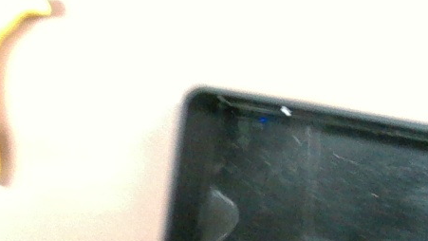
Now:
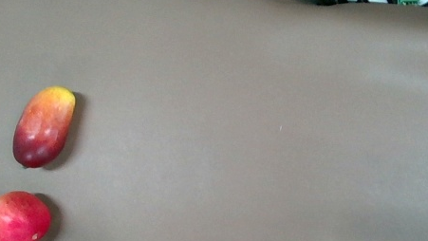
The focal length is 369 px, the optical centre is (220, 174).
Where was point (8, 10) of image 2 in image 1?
out of view
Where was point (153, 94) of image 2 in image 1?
out of view
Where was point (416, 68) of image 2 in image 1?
out of view
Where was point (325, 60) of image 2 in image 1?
out of view
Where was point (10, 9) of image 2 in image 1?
out of view
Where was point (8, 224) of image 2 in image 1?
out of view
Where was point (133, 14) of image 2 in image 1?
out of view
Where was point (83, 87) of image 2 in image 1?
out of view
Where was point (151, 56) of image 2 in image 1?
out of view
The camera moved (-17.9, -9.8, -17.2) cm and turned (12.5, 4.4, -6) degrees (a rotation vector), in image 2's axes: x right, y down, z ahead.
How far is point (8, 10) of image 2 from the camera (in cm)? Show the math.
In image 1: out of view, so can't triangulate
Estimated depth ≈ 55.8 cm
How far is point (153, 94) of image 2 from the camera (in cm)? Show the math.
In image 1: out of view, so can't triangulate
Estimated depth ≈ 53.4 cm
